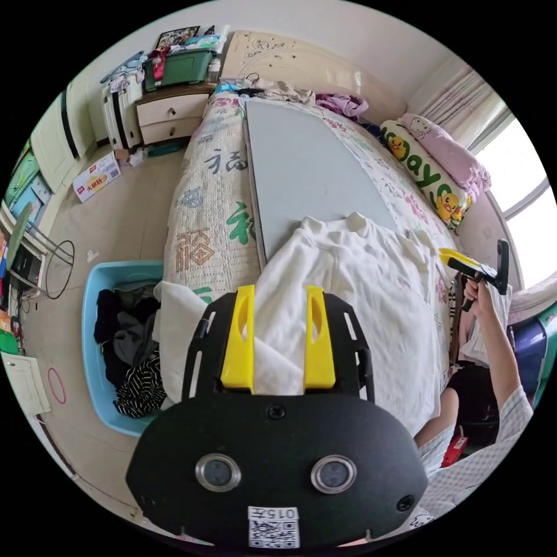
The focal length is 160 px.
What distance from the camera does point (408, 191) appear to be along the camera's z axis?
55.6 cm

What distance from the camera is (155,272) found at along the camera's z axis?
36.5 centimetres

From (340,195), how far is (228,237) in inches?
10.71

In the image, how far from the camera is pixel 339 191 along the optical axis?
0.329 meters

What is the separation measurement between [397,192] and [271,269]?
0.638 metres

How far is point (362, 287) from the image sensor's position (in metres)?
0.257

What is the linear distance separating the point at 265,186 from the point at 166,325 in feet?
0.906

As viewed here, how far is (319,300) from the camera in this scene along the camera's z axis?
0.101 meters

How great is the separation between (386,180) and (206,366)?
773 mm

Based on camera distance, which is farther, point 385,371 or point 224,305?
point 385,371

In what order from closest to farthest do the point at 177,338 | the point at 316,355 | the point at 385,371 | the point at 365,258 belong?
the point at 316,355
the point at 177,338
the point at 385,371
the point at 365,258

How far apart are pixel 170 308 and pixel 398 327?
37.8 cm

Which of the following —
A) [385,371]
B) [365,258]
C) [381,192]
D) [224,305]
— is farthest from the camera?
[381,192]

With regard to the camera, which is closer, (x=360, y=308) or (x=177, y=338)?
(x=177, y=338)

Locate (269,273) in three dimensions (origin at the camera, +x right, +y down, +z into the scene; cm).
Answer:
(-1.4, -1.4, 21.3)

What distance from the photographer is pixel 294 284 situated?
219 millimetres

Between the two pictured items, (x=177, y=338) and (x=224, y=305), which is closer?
(x=224, y=305)

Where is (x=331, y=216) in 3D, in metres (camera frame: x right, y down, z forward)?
(0.097, -0.131, 0.288)

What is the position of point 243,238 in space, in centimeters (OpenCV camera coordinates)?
(-5.5, -6.9, 23.4)

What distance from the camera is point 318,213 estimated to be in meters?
0.279

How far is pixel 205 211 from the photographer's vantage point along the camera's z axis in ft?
0.791

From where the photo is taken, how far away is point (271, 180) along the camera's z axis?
278 millimetres

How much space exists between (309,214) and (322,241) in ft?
0.183
